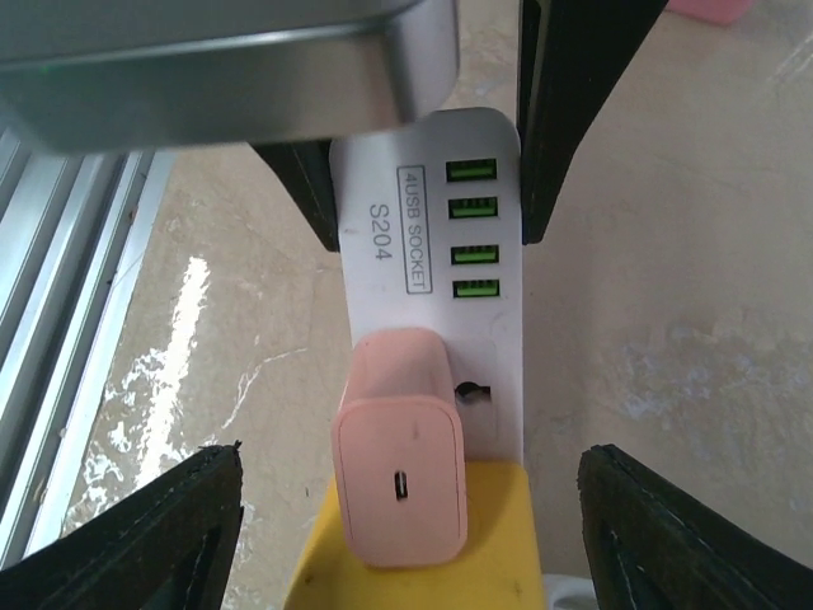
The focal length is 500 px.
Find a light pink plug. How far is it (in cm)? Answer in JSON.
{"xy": [399, 467], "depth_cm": 10.6}
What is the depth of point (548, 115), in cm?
10.1
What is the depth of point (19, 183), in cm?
28.1
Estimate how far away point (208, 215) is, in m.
0.281
